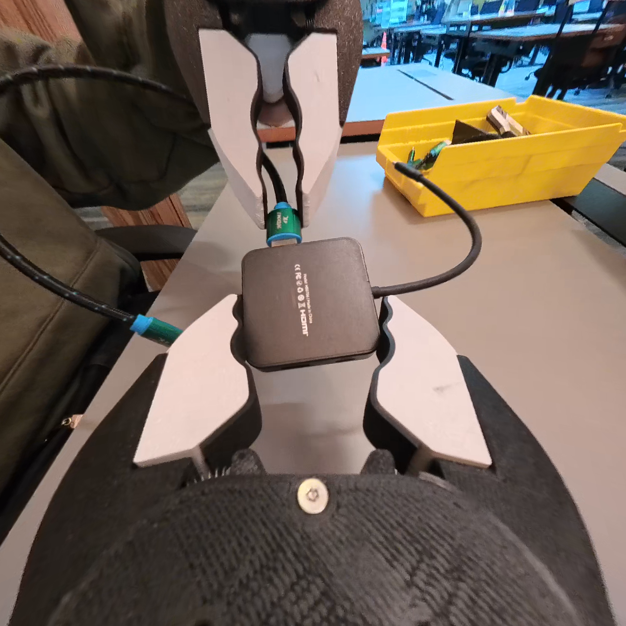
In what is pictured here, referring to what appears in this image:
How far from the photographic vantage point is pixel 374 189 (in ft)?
1.65

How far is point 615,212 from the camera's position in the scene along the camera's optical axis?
15.31 inches

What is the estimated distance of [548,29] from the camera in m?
2.31

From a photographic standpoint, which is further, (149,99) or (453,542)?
(149,99)

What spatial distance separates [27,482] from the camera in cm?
21.8

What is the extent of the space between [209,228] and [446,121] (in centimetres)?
48.4

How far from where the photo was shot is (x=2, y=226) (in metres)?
0.24

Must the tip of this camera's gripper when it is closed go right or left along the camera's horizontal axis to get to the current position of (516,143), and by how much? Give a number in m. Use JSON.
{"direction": "right", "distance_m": 0.267}

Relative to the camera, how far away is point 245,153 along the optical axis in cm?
14.1

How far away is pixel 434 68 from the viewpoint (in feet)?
4.14

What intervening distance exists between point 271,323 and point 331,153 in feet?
0.34

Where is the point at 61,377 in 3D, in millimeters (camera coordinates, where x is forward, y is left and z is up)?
(251, 241, -62)

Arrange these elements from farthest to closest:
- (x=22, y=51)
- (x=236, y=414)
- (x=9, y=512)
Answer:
(x=22, y=51) > (x=9, y=512) > (x=236, y=414)

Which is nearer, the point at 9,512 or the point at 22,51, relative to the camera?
the point at 9,512

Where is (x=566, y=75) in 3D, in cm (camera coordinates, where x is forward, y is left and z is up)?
(237.5, -229.3, 214.8)

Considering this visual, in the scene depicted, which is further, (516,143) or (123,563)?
(516,143)

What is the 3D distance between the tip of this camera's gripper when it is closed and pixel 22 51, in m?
0.37

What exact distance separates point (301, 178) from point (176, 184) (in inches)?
9.58

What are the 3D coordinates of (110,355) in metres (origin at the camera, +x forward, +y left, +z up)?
(0.301, 0.232, -0.048)

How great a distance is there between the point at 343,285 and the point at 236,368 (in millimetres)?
64

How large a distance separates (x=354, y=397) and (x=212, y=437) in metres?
0.18

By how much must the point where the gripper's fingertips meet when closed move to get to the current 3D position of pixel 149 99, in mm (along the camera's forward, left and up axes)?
(76, 137, 171)

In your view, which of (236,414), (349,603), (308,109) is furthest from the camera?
(308,109)

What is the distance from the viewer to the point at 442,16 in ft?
15.31

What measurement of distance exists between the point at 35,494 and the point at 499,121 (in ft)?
2.51

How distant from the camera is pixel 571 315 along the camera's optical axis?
0.27 metres

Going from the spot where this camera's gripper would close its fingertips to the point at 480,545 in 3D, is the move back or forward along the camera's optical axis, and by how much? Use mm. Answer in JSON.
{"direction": "back", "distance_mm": 101}
